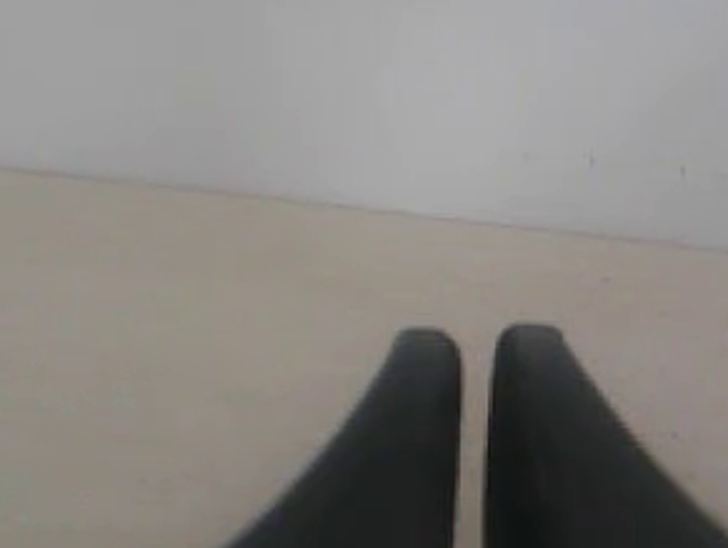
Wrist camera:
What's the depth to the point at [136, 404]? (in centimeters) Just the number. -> 52.9
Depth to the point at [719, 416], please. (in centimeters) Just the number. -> 55.5
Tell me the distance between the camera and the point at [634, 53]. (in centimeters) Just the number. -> 67.4
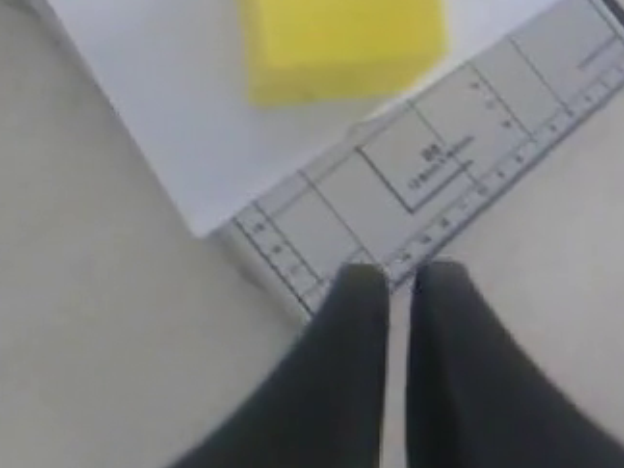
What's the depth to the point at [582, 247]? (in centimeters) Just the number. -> 39.0
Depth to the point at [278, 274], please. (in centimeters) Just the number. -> 34.4
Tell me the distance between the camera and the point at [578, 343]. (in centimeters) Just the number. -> 38.5
